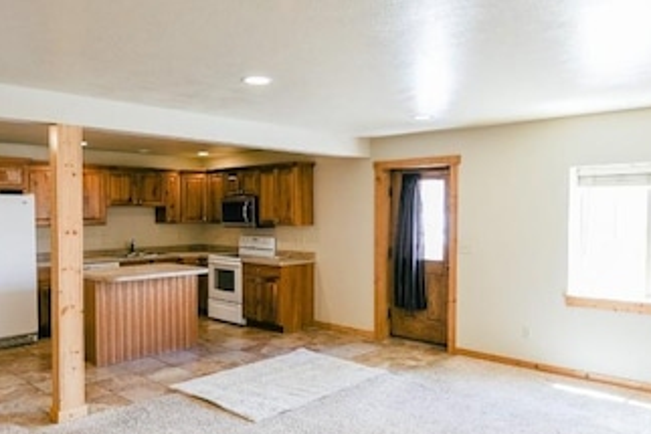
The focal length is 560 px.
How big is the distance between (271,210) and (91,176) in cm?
250

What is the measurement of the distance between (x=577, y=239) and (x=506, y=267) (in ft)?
2.43

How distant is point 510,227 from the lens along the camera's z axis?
18.1ft

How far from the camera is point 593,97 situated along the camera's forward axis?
13.9 feet

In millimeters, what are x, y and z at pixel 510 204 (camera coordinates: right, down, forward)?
(1869, -112, 5515)

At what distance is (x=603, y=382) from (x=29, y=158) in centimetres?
695

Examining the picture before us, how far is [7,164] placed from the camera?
6904 millimetres

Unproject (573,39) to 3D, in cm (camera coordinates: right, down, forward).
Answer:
(125, -89, 279)

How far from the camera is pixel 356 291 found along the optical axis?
7029mm

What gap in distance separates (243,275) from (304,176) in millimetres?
1609

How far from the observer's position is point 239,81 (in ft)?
12.5

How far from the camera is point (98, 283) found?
5.81m

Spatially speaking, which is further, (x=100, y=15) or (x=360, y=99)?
(x=360, y=99)

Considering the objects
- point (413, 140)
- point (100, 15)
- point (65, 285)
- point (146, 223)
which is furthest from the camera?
point (146, 223)

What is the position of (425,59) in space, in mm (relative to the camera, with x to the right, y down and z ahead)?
(577, -888, 3195)

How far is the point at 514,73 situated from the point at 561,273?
2.43 metres

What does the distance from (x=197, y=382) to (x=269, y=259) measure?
2.62m

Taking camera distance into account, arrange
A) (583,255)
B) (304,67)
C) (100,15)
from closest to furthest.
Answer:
(100,15) < (304,67) < (583,255)

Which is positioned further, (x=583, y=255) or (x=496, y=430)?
(x=583, y=255)

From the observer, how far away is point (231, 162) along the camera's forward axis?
877 centimetres

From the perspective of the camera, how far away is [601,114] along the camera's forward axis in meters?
4.90

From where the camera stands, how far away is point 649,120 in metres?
4.64
